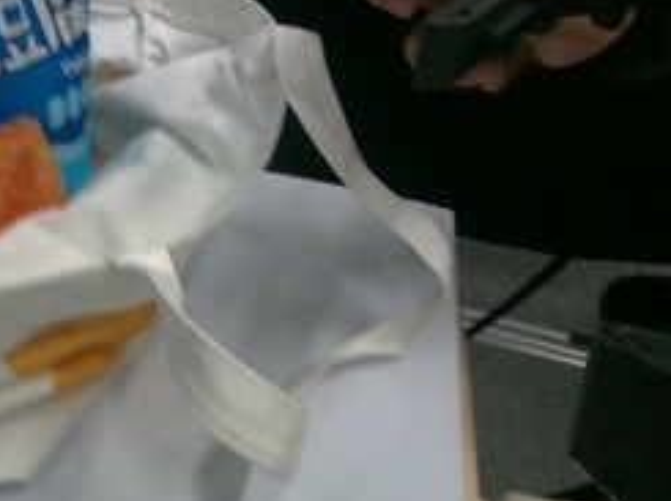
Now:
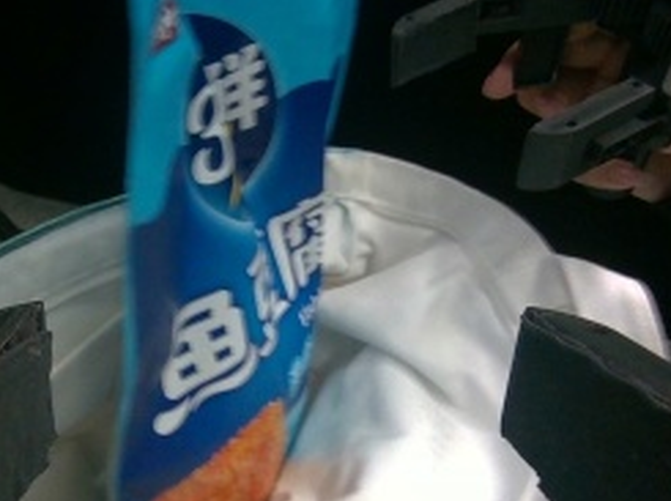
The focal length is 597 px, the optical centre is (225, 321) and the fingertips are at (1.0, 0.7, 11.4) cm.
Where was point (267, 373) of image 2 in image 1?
[16, 87]
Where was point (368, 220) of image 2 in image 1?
[161, 28]
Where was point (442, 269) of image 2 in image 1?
[214, 63]
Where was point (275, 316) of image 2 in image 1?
[24, 46]
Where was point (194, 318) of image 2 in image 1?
out of view
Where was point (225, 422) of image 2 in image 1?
out of view
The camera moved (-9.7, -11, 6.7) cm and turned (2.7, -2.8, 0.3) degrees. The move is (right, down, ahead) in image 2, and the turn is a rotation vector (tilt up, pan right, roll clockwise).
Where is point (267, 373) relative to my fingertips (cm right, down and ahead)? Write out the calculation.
In image 1: (16, 87)
Lens distortion: small
Corrected for the turn = (16, 87) rotated by (-2.7, 2.8, -0.3) degrees = (50, 123)
Parallax in y = 123 − 373 = -250 px
Pixels from centre = 123 − 321 = -198 px
Depth = (focal length × move down − pixels from centre × move ahead) ÷ parallax = (597 × (-11) − (-198) × 6.7) ÷ (-250) = (-6567 − (-1326.6)) ÷ (-250) = -5240.4 ÷ (-250) = 21.0 cm
Right of the camera = (x − centre x) × depth ÷ focal length = (267 − 225) × 21.0 ÷ 597 = 1.5 cm
Down from the camera = (y − centre y) × depth ÷ focal length = (373 − 321) × 21.0 ÷ 597 = 1.8 cm
Offset = (right, down, depth) − fingertips = (1.5, 1.8, 21.0) − (1.0, 0.7, 11.4) = (0.5, 1.1, 9.6) cm
If I closed now, would that point be between the fingertips? no
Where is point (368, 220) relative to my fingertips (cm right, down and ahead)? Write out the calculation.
In image 1: (161, 28)
Lens distortion: small
Corrected for the turn = (161, 28) rotated by (-2.7, 2.8, -0.3) degrees = (190, 63)
Parallax in x = 190 − 368 = -178 px
Pixels from centre = 190 − 225 = -35 px
Depth = (focal length × move right − pixels from centre × move ahead) ÷ parallax = (597 × (-9.7) − (-35) × 6.7) ÷ (-178) = (-5790.9 − (-234.5)) ÷ (-178) = -5556.4 ÷ (-178) = 31.2 cm
Right of the camera = (x − centre x) × depth ÷ focal length = (368 − 225) × 31.2 ÷ 597 = 7.5 cm
Down from the camera = (y − centre y) × depth ÷ focal length = (220 − 321) × 31.2 ÷ 597 = -5.3 cm
Offset = (right, down, depth) − fingertips = (7.5, -5.3, 31.2) − (1.0, 0.7, 11.4) = (6.5, -6.0, 19.8) cm
If I closed now, would that point be between the fingertips? no
